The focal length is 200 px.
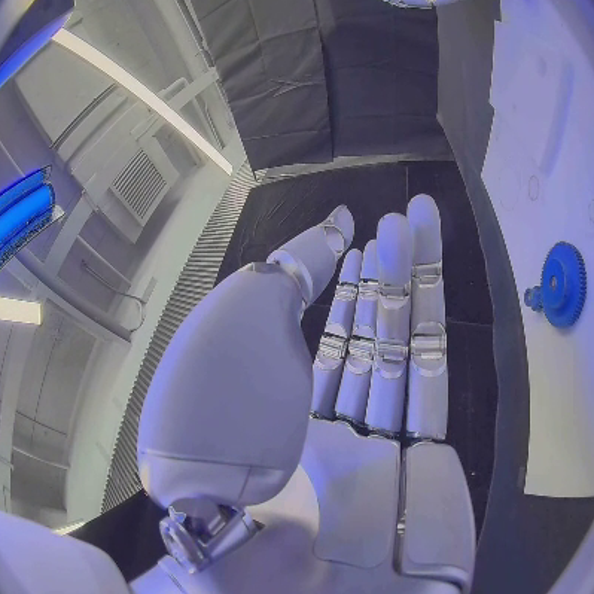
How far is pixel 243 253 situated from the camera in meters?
1.06

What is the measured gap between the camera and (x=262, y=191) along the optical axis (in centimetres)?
129.2

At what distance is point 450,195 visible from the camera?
2.572 ft

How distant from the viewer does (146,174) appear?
1.32 metres

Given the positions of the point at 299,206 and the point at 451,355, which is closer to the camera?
the point at 451,355

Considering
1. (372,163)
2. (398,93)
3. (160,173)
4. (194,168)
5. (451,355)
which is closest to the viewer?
(451,355)

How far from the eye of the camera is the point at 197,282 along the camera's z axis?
109.7 centimetres

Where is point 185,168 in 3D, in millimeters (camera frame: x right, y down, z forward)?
(-1224, -1136, 1858)

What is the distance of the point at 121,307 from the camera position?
1.25 meters

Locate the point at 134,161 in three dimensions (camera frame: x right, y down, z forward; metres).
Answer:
(-1.322, -0.897, 1.193)

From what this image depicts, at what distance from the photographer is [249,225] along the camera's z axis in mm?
1158

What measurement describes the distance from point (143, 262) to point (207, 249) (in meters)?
0.75

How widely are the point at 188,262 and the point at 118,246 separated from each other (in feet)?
2.54

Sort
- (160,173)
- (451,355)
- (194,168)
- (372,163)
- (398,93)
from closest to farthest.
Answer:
(451,355)
(398,93)
(372,163)
(160,173)
(194,168)

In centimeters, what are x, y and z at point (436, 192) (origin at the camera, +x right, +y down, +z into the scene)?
(69.7, -41.8, 81.8)

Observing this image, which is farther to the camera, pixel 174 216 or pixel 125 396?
pixel 174 216

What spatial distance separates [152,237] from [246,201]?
0.97 m

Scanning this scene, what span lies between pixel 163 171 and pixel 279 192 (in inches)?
47.06

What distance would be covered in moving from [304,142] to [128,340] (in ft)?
5.10

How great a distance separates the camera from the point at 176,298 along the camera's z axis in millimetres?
1094

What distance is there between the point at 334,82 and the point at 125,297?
189.9 centimetres

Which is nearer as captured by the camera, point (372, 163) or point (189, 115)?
point (372, 163)

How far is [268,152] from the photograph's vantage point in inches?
48.07
